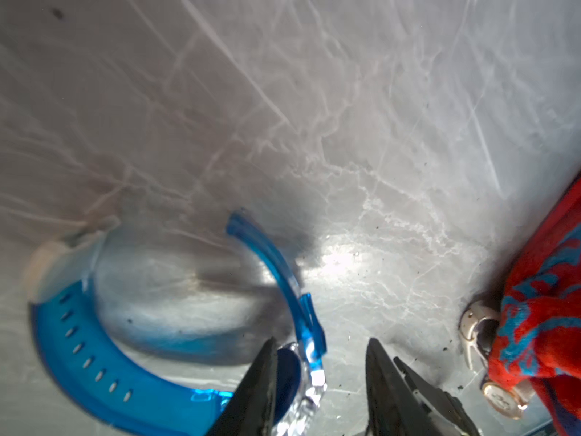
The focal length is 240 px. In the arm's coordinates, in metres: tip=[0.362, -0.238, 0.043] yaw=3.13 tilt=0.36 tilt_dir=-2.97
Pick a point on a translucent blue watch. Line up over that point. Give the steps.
Translucent blue watch: at (125, 395)
Where the gripper would land: (316, 329)
Offset right in the image ≈ -0.074 m
Offset up in the image ≈ -0.013 m
Image right, in the arm's axes = (cos(yaw), sin(yaw)) = (cos(3.13), sin(3.13)) = (-1.000, 0.012)
Image up, in the arm's axes = (-sin(yaw), cos(yaw)) = (-0.012, -1.000)
Move = offset right · image right + offset up · image up = -0.074 · (-1.000, 0.012) + (-0.013) · (-0.012, -1.000) = (0.074, 0.012) m
Goal = tip + move = (0.362, -0.238) + (0.074, 0.012) = (0.436, -0.226) m
Length of the move = √(0.074² + 0.012²) = 0.075 m
Lined up before moving (within 0.02 m)? 0.075 ≥ 0.02, so no
